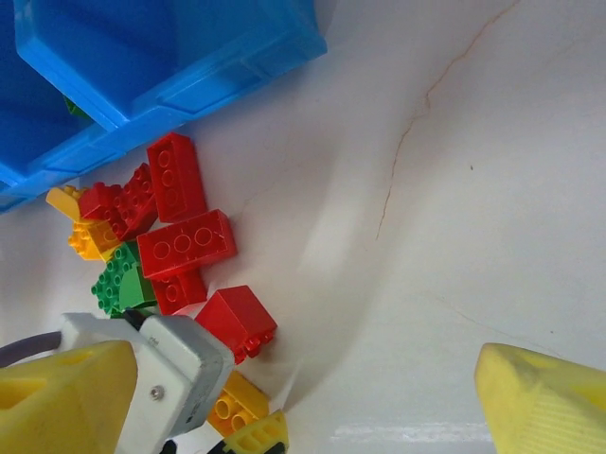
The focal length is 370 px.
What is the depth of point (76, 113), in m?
0.352
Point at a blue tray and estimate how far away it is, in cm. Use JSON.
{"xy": [148, 66], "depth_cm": 28.0}
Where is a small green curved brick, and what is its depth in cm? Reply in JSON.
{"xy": [106, 288], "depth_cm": 32.6}
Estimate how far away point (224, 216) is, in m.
0.272
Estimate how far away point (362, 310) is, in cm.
22.7
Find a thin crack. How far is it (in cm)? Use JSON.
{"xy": [464, 54], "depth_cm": 20.1}
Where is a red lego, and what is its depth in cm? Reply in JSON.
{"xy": [173, 161], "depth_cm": 28.6}
